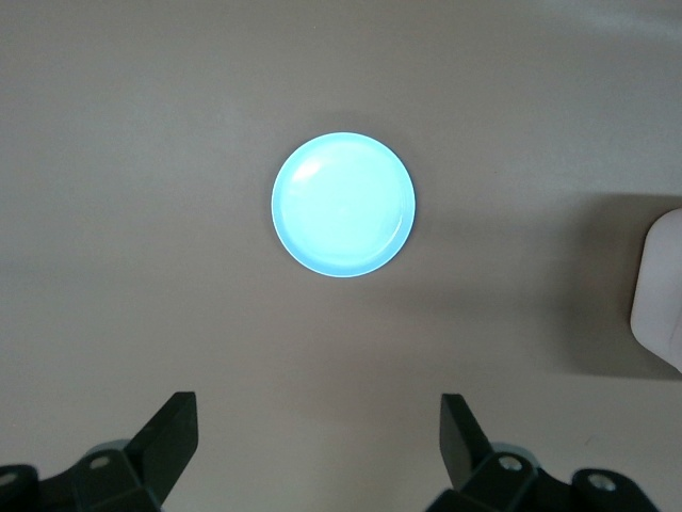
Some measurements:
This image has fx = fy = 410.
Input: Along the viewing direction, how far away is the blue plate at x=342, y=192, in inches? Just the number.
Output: 21.4
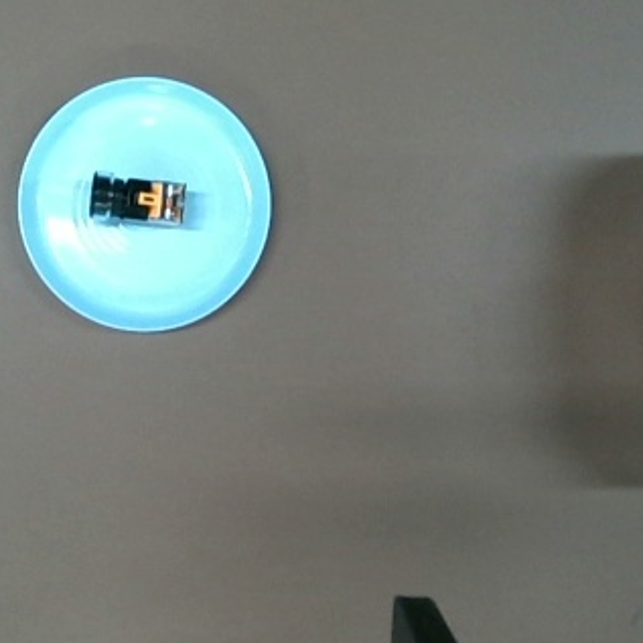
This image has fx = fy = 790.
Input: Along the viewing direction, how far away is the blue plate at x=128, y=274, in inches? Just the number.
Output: 23.4
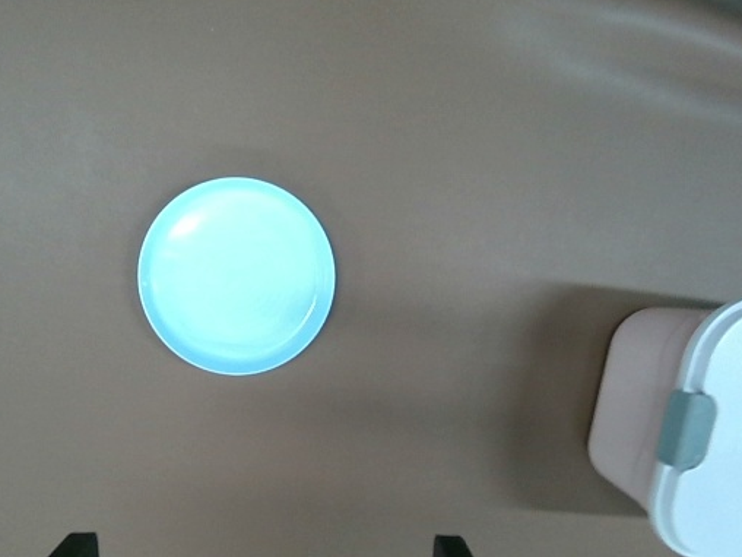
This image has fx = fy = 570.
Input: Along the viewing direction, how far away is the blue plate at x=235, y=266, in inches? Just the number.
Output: 21.5
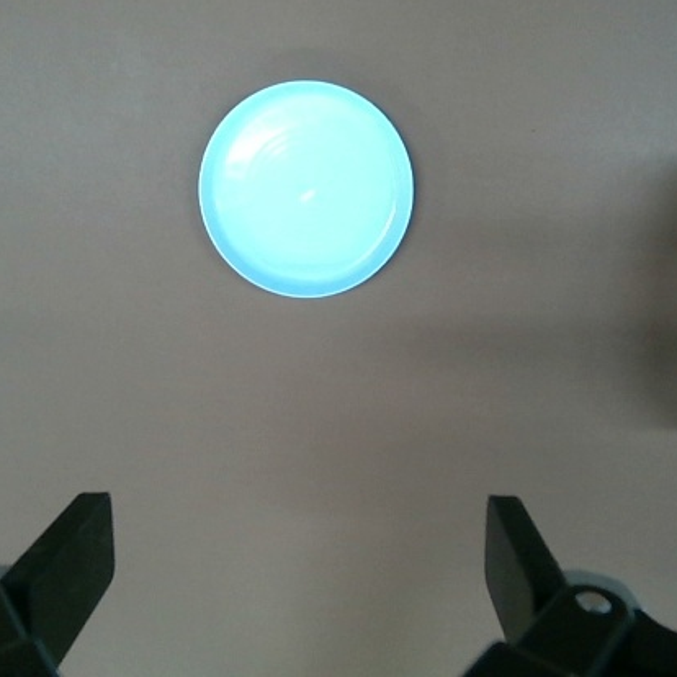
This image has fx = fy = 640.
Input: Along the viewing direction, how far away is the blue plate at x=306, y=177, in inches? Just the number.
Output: 22.0
